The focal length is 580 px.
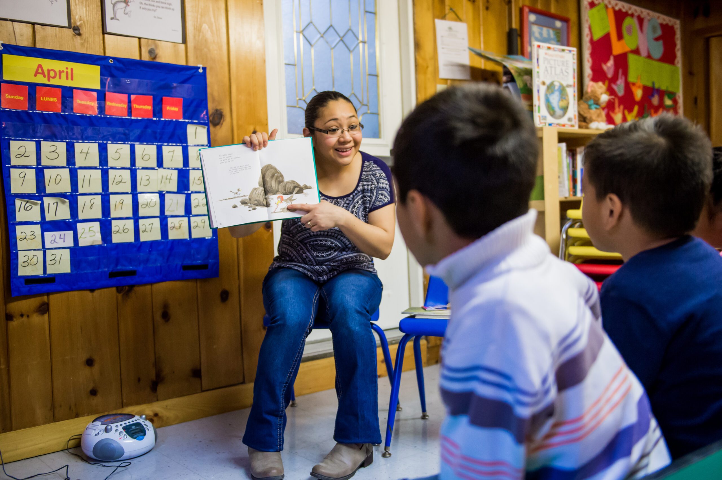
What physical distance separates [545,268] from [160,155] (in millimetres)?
1789

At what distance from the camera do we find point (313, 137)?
191 cm

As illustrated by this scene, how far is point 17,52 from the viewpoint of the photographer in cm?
178

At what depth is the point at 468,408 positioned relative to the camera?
0.52 metres

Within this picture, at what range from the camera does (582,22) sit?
11.4 feet

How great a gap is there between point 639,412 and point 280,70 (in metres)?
2.15

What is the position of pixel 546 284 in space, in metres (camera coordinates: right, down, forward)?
(0.17, 0.04, 0.52)

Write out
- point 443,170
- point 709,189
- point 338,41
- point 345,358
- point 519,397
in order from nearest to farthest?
1. point 519,397
2. point 443,170
3. point 709,189
4. point 345,358
5. point 338,41

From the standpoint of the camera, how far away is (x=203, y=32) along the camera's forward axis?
6.98 feet

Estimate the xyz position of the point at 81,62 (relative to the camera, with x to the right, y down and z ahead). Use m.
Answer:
(-0.91, -0.58, 1.89)

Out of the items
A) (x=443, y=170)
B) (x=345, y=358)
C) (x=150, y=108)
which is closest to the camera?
(x=443, y=170)

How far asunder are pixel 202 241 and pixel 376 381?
89 centimetres

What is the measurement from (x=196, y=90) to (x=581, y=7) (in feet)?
8.25

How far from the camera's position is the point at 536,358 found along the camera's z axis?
1.61ft

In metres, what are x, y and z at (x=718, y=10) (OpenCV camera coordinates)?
(2.53, -1.63, 4.09)

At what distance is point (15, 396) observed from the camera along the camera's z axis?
1813 mm

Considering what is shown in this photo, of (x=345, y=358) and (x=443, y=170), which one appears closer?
(x=443, y=170)

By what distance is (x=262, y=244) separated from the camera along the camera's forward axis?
2.30 meters

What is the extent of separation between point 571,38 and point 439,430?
100 inches

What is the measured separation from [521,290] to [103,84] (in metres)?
1.84

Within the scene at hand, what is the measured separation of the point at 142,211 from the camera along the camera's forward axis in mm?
2029

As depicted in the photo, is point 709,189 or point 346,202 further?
point 346,202
